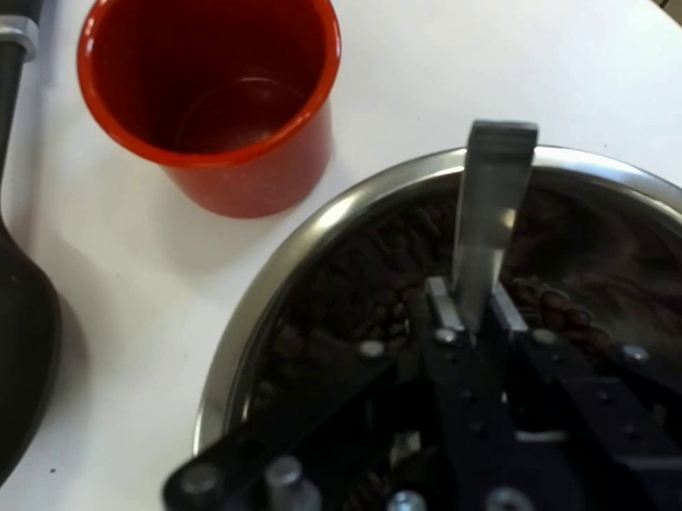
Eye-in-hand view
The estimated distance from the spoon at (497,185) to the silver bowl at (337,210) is 7 cm.
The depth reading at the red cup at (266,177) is 20 cm.
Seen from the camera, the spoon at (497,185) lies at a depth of 13 cm.
